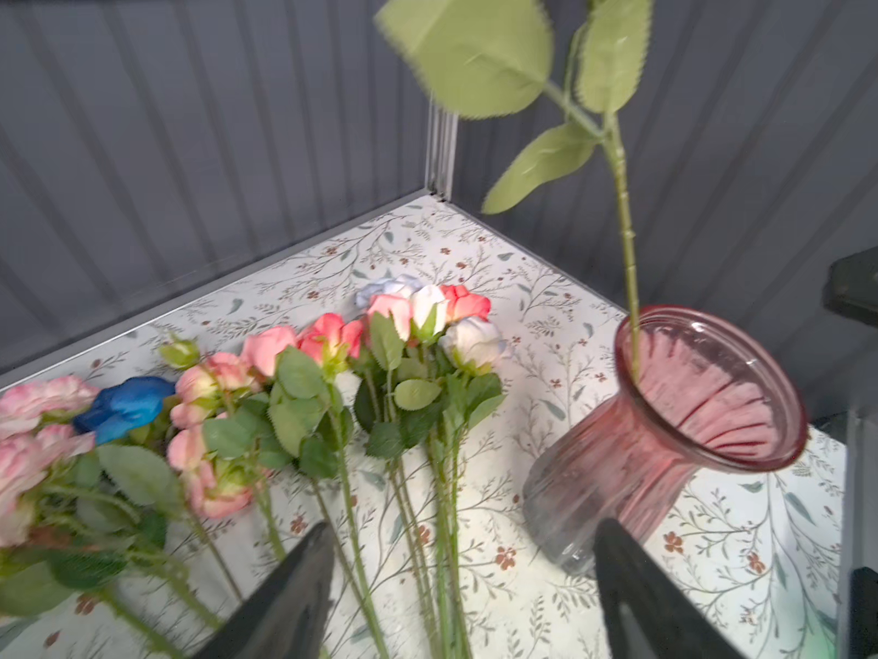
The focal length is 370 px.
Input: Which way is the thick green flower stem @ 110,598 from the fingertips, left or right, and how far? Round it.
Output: It's 26 cm to the left.
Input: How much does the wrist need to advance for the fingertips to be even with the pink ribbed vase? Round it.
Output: The pink ribbed vase is 12 cm ahead.
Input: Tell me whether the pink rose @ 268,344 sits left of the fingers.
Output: Yep.
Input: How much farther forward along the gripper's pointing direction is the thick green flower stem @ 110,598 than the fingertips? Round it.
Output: 10 cm or so.
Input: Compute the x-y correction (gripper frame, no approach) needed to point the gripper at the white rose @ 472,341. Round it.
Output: The gripper should go 1 cm to the right and 10 cm down.
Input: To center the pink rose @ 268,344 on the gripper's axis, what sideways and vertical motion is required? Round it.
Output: To center the pink rose @ 268,344 on the tool axis, the gripper moves 20 cm to the left and 10 cm down.
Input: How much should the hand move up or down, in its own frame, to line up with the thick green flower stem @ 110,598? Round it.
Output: Shift 20 cm down to line up.
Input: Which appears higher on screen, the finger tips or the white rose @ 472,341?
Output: The white rose @ 472,341 is higher in the picture.
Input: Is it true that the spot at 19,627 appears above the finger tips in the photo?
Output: Nope.
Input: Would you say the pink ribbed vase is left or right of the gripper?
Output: Right, I think.
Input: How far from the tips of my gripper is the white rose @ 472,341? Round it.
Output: My estimate: 31 cm.
